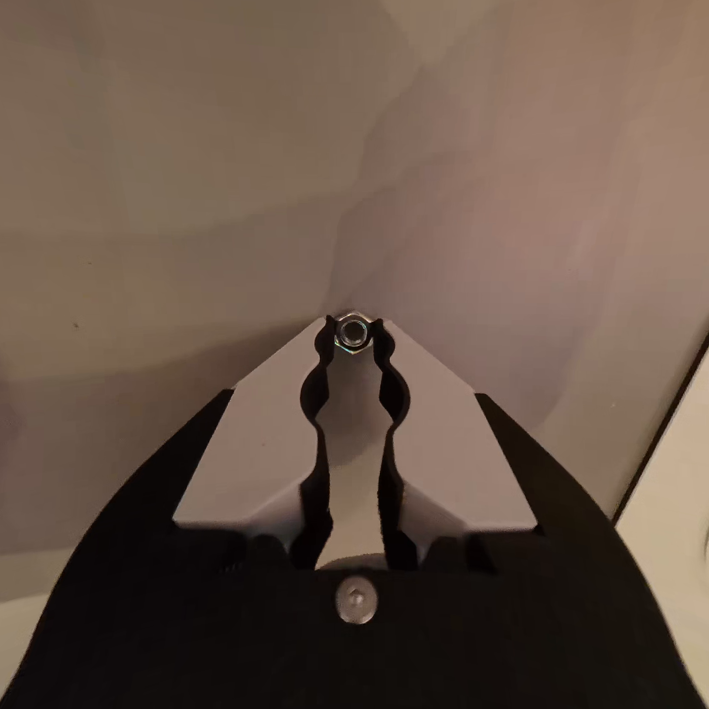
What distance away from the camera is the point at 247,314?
0.158 metres

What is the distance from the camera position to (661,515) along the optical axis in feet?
0.565

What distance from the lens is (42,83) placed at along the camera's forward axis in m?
0.140

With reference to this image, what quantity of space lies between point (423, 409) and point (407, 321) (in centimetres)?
7.6

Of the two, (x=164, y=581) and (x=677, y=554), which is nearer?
(x=164, y=581)

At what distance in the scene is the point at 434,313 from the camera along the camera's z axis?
6.22 inches

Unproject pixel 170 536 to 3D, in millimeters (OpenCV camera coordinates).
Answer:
(-32, 32, 61)

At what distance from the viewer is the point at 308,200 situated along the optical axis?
0.149 metres

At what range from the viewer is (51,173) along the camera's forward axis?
0.146 meters

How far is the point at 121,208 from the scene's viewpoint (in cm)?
14.9

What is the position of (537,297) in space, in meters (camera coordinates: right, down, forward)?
(0.082, -0.025, 0.157)

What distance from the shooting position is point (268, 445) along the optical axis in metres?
0.078

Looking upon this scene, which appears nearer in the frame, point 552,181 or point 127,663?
point 127,663

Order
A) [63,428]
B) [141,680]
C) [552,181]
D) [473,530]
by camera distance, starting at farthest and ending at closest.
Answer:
[63,428], [552,181], [473,530], [141,680]

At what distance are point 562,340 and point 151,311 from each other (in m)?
0.186

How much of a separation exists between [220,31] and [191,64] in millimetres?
17

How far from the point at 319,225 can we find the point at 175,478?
0.378ft
